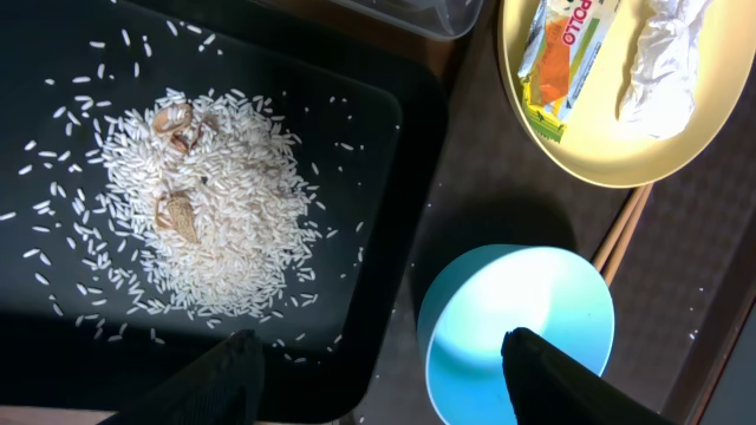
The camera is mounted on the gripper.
Q: Is the gap between the fingertips and the snack wrapper @ (571,24) smaller than 0.3 m?
A: Yes
Q: Which direction and how far sideways to align the fingertips with the black tray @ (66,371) (meters)? A rough figure will do. Leave out the unit. Use signs: + is right.
A: -0.15
Q: Vertical misalignment, gripper frame, to the black tray: how much and which way (meters)? A rough figure will do. Leave out the unit. Use signs: + is up.
A: -0.07
